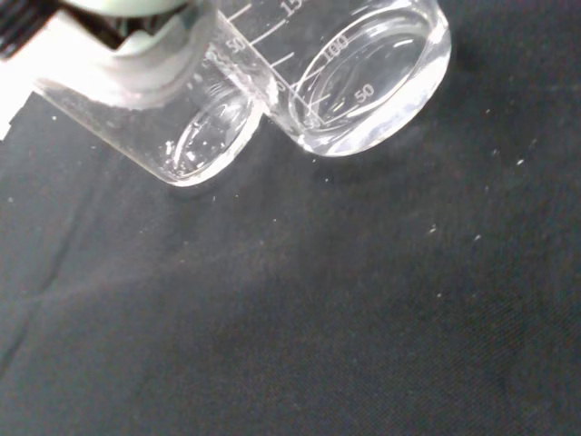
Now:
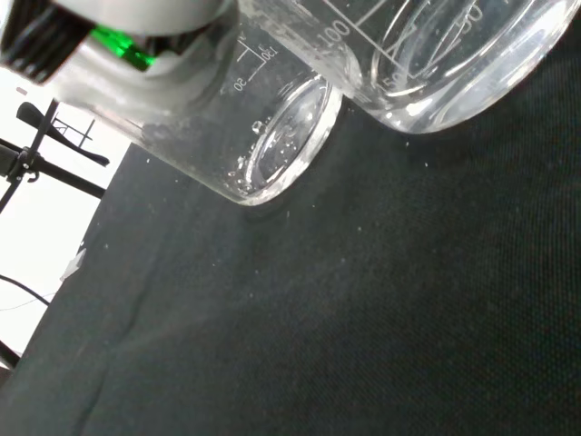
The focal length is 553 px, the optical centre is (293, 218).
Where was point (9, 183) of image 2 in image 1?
out of view
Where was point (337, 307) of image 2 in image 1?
[256, 276]
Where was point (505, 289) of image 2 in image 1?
[369, 273]
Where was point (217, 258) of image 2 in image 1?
[145, 227]
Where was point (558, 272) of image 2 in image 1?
[400, 266]
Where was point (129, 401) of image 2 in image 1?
[60, 341]
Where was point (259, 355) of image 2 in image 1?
[190, 308]
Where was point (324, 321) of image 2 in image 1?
[245, 285]
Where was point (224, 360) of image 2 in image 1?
[158, 310]
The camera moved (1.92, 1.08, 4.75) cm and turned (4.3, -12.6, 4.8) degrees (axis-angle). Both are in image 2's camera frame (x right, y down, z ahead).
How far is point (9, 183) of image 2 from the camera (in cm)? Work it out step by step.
Match in image 1: out of view, so can't triangulate
Estimated depth ≈ 69.8 cm
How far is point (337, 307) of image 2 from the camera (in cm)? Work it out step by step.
Match in image 1: (256, 276)
Lens distortion: small
Without the rotation = (256, 276) rotated by (-4.3, 12.6, -4.8) degrees = (385, 317)
Disparity in x = 385 − 337 = 48 px
Pixels from centre = 385 − 293 = 92 px
Depth = (focal length × move right − pixels from centre × move ahead) ÷ disparity = (553 × 1.92 − 92 × 4.75) ÷ 48 = (1061.76 − 437) ÷ 48 = 624.76 ÷ 48 = 13.0 cm
